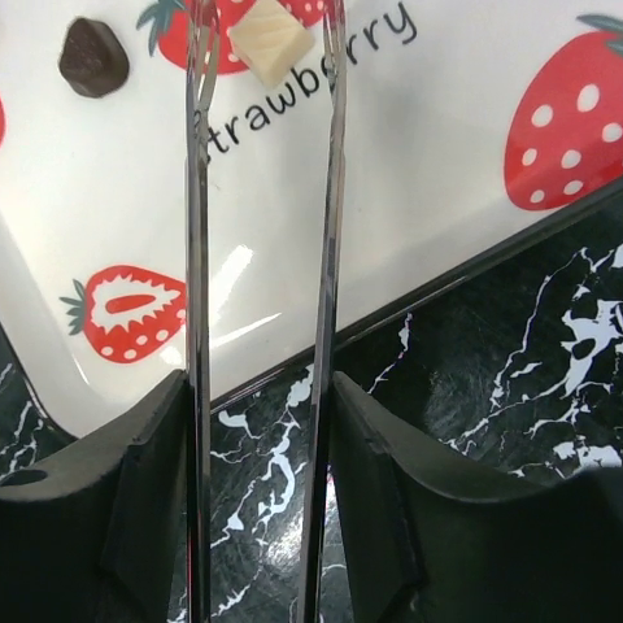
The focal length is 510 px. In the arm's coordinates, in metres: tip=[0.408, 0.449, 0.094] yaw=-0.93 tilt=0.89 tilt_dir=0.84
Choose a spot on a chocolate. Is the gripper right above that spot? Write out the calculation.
Chocolate: at (92, 61)
Spot straight below the gripper: (298, 361)
Gap right in the image ≈ -0.090 m
Gap up in the image ≈ 0.133 m
Image right, in the arm's axes = (cos(yaw), sin(yaw)) = (cos(-0.93), sin(-0.93)) = (0.598, -0.802)
Image up, in the arm's axes = (-sin(yaw), cos(yaw)) = (0.802, 0.598)
Move = gap right × image right + gap up × image up = -0.090 × (0.598, -0.802) + 0.133 × (0.802, 0.598) = (0.053, 0.152) m
New position = tip + move = (0.408, 0.449) + (0.053, 0.152) = (0.461, 0.601) m
Distance to move = √(0.053² + 0.152²) = 0.161 m
Lined up (within 0.02 m)? 0.161 ≥ 0.02, so no
